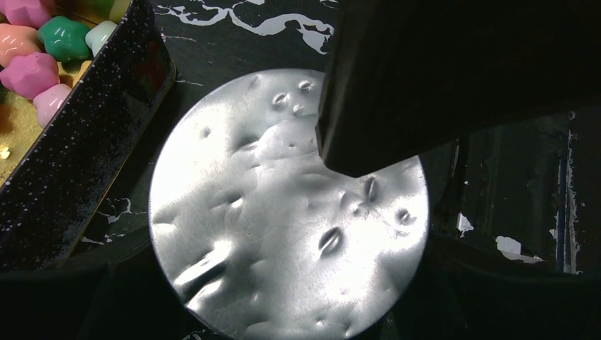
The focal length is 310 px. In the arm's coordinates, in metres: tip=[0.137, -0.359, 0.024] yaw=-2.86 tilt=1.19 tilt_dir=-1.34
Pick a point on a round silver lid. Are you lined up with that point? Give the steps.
Round silver lid: at (288, 240)
Where the gripper would land if lowered straight down: (290, 209)
Error right in the picture ≈ -0.008 m
Error up in the picture ≈ -0.021 m
Picture right, in the arm's axes = (cos(yaw), sin(yaw)) = (cos(-2.86), sin(-2.86)) = (-0.961, -0.278)
Picture up, in the arm's axes = (-sin(yaw), cos(yaw)) = (0.278, -0.961)
Move = error right × picture right + error up × picture up = -0.008 × (-0.961, -0.278) + (-0.021) × (0.278, -0.961) = (0.002, 0.022) m
Target = tip + move = (0.137, -0.359) + (0.002, 0.022) = (0.139, -0.337) m
Distance to move = √(0.002² + 0.022²) = 0.022 m
Lined up (within 0.02 m)? 0.022 ≥ 0.02, so no
